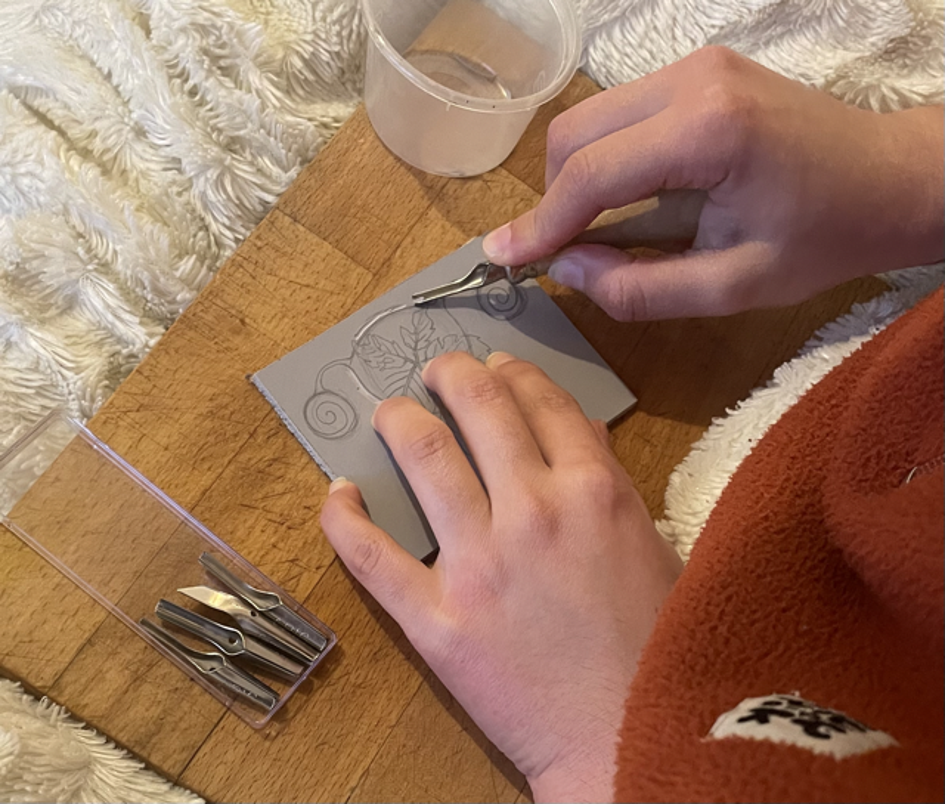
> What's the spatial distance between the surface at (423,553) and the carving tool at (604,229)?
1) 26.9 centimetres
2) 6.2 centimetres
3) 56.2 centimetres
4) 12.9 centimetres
4
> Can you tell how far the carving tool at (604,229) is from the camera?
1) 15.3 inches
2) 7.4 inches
1
